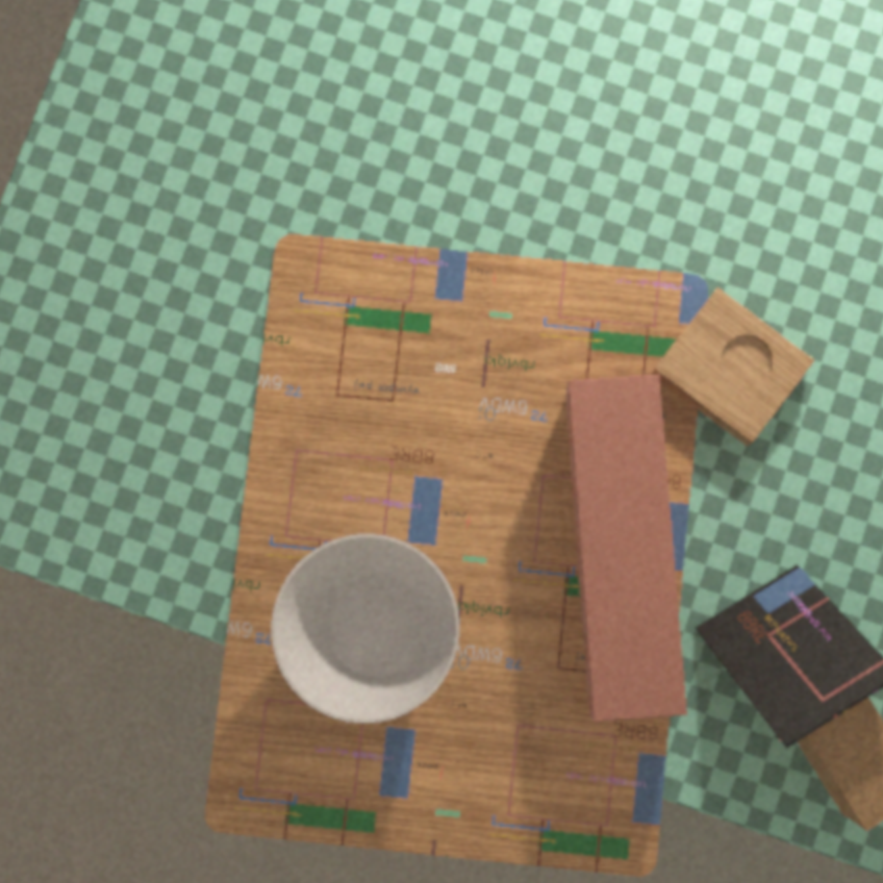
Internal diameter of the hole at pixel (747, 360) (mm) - 37 millimetres
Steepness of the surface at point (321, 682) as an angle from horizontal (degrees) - 67°
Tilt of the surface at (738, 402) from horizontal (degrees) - 0°
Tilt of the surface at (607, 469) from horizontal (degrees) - 0°
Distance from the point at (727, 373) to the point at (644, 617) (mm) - 192 millimetres
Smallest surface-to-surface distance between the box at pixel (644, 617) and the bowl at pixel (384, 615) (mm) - 85 millimetres
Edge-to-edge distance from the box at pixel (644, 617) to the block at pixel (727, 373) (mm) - 11 millimetres
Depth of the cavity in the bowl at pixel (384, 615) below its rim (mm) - 58 millimetres
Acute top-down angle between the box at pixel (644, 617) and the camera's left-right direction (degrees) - 86°
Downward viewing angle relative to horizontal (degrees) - 81°
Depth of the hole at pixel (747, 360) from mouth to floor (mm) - 5 millimetres
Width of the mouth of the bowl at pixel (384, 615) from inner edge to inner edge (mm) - 122 millimetres
